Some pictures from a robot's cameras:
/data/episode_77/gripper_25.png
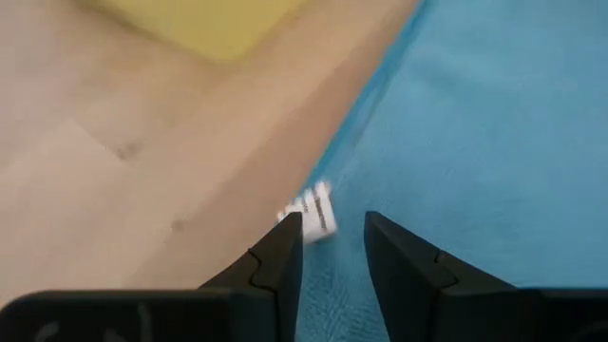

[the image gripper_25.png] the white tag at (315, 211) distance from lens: 13.2 cm.
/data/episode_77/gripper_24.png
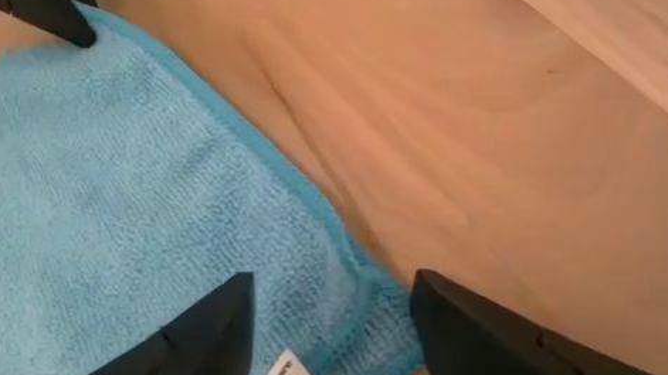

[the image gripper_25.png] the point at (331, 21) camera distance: 20.1 cm.
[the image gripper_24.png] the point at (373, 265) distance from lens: 11.5 cm.
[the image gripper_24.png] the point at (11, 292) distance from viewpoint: 15.9 cm.
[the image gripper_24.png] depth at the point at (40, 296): 15.3 cm.
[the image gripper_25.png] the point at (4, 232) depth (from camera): 13.5 cm.
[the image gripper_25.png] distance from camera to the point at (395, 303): 7.8 cm.
